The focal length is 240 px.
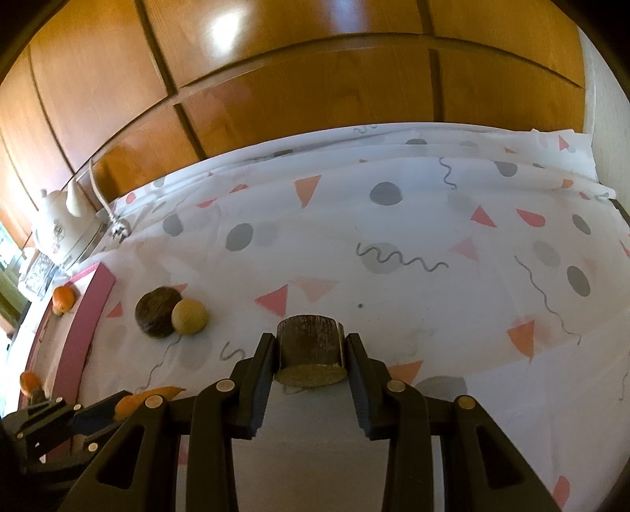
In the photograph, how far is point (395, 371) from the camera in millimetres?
112

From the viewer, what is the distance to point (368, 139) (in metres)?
0.278

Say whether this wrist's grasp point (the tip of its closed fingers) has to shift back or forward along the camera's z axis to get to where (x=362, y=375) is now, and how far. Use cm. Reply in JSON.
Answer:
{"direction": "back", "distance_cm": 4.6}

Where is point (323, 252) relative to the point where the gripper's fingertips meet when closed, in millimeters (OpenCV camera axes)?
(9, -53, 51)

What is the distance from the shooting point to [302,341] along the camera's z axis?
103 millimetres

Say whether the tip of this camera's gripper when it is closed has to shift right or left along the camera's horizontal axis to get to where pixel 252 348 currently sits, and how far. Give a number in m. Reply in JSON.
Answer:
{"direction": "left", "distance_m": 0.036}

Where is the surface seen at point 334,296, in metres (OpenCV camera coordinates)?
(0.015, 0.014, 0.153)

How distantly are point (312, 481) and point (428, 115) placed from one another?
41.2 centimetres

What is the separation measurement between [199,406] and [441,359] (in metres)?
0.114

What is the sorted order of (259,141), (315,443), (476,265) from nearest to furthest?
(315,443) < (476,265) < (259,141)

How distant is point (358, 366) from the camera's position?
0.089 meters

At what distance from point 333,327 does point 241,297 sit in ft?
0.280

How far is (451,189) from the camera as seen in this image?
18.6 centimetres

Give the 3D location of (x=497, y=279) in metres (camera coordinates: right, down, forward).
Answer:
(0.127, 0.003, 0.127)

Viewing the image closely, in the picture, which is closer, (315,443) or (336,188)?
(315,443)

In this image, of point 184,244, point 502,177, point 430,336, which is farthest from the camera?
point 184,244

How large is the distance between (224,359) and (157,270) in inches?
5.52

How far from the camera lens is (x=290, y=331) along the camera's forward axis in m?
0.108

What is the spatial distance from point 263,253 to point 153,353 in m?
0.121

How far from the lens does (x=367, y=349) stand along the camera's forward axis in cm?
12.5

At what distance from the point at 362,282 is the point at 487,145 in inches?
11.23

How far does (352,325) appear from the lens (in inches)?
5.38

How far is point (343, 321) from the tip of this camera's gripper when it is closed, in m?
0.024

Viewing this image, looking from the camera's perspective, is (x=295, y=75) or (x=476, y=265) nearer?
(x=476, y=265)

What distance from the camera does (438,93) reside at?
0.233 m

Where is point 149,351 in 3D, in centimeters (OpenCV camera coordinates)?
(-12.5, 6.0, 15.2)

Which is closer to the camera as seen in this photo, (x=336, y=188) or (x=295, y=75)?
(x=336, y=188)
